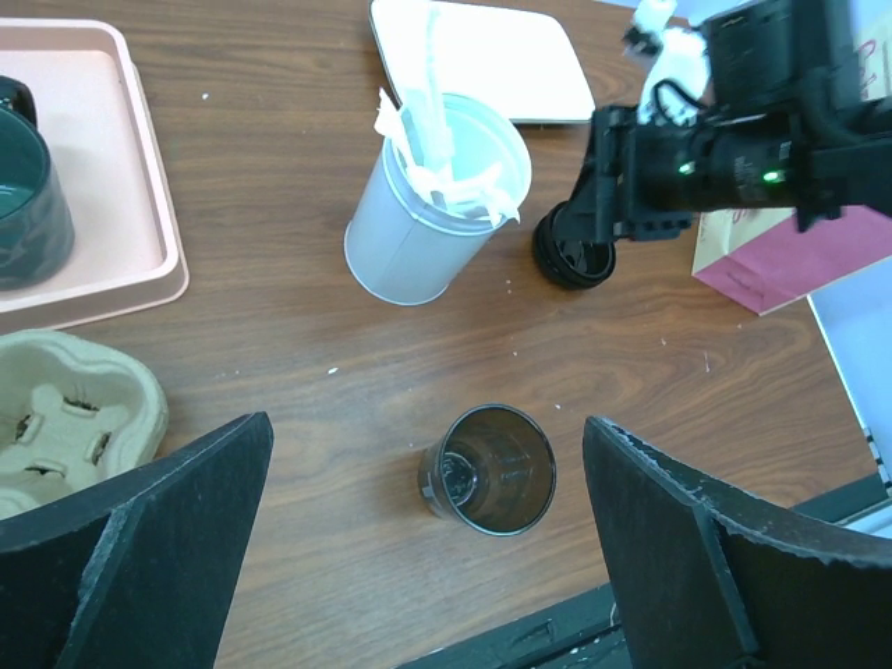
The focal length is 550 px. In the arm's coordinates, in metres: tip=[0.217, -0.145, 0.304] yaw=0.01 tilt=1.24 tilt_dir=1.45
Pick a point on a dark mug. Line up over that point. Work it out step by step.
Dark mug: at (35, 216)
Where the gripper would land: (298, 505)
Offset right in the image ≈ -0.178 m
Offset up in the image ≈ 0.153 m
Image right, in the arm's axes = (cos(yaw), sin(yaw)) = (cos(0.01), sin(0.01)) = (1.000, 0.010)
Image up, in the arm's axes = (-sin(yaw), cos(yaw)) = (-0.010, 1.000)
Move = offset right · image right + offset up · image up = -0.178 · (1.000, 0.010) + 0.153 · (-0.010, 1.000) = (-0.180, 0.151) m
New position = tip + move = (0.217, -0.145) + (-0.180, 0.151) = (0.037, 0.006) m
Length of the move = √((-0.180)² + 0.151²) = 0.235 m
Lined up already (within 0.02 m)? 0.235 ≥ 0.02, so no
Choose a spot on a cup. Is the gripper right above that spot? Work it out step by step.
Cup: at (488, 474)
Where the gripper would land: (298, 505)
Offset right in the image ≈ 0.147 m
Offset up in the image ≈ 0.028 m
Image right, in the arm's axes = (cos(yaw), sin(yaw)) = (cos(0.01), sin(0.01)) = (1.000, 0.010)
Image up, in the arm's axes = (-sin(yaw), cos(yaw)) = (-0.010, 1.000)
Move = offset right · image right + offset up · image up = 0.147 · (1.000, 0.010) + 0.028 · (-0.010, 1.000) = (0.147, 0.029) m
New position = tip + move = (0.217, -0.145) + (0.147, 0.029) = (0.364, -0.116) m
Length of the move = √(0.147² + 0.029²) = 0.150 m
Lined up (within 0.02 m)? 0.150 ≥ 0.02, so no
